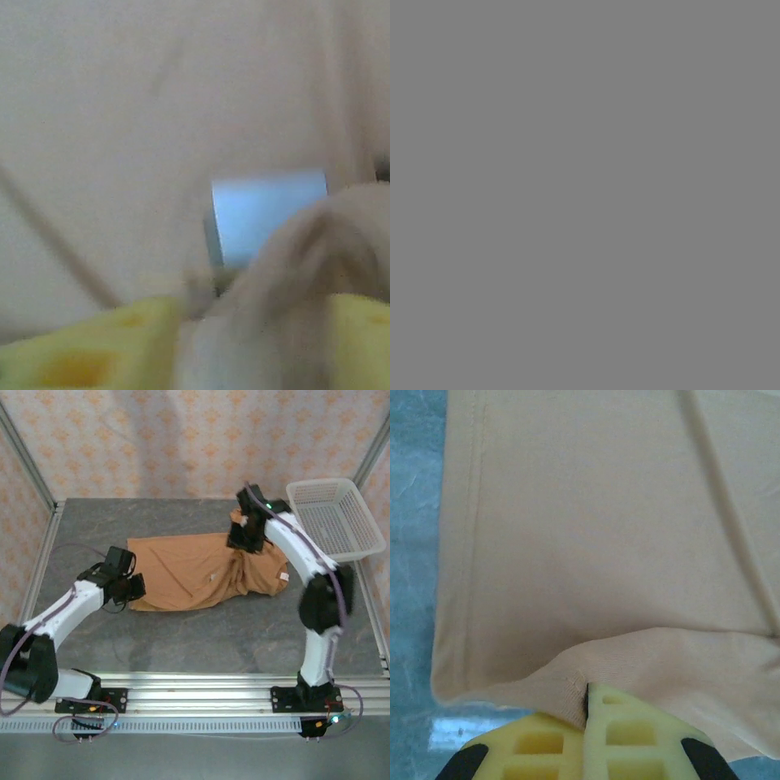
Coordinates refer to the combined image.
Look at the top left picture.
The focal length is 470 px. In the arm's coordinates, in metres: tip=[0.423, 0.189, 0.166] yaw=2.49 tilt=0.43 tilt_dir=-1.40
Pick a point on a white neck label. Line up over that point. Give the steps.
White neck label: pixel (267, 209)
Spot straight below the gripper: (350, 165)
Gap right in the image ≈ -0.041 m
Gap up in the image ≈ -0.027 m
Image right, in the arm's axes = (cos(yaw), sin(yaw)) = (cos(2.49), sin(2.49)) = (-0.795, 0.606)
Image up, in the arm's axes = (-sin(yaw), cos(yaw)) = (-0.606, -0.795)
Move = gap right * image right + gap up * image up = -0.041 * (-0.795, 0.606) + (-0.027) * (-0.606, -0.795) = (0.049, -0.003) m
Target = tip + move = (0.423, 0.189) + (0.049, -0.003) = (0.472, 0.186) m
Distance to move = sqrt(0.049^2 + (-0.003)^2) = 0.049 m
Lined up to begin with (within 0.02 m)? 0.049 >= 0.02, so no
